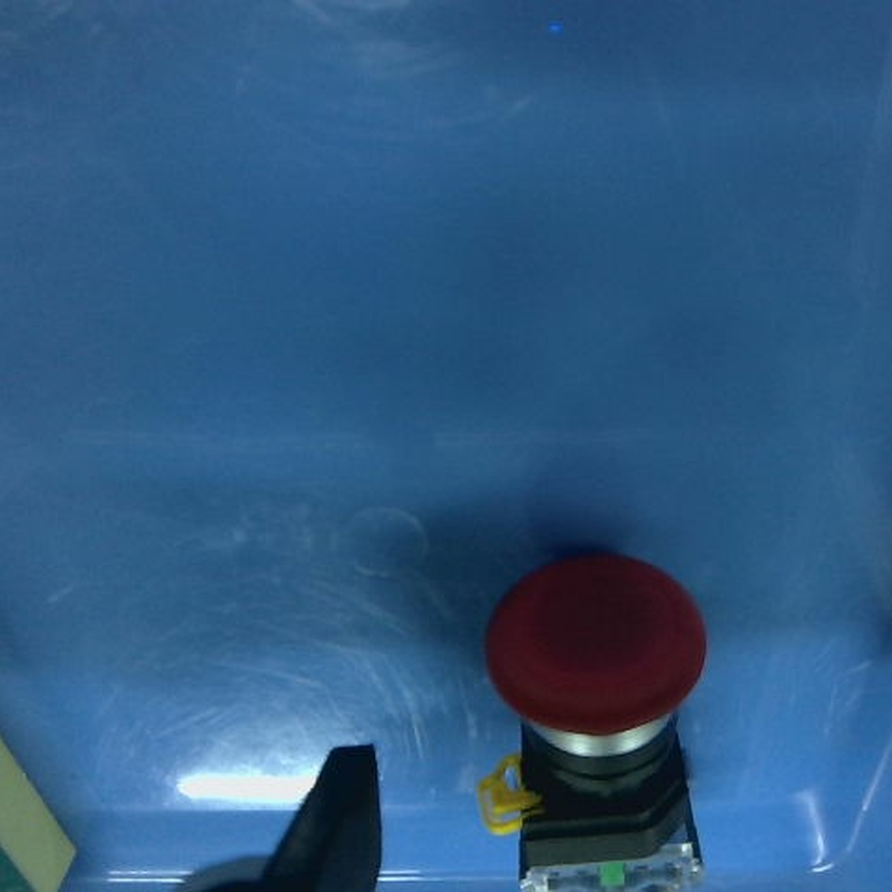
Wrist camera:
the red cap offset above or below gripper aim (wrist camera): 26 mm up
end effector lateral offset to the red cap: 7 mm left
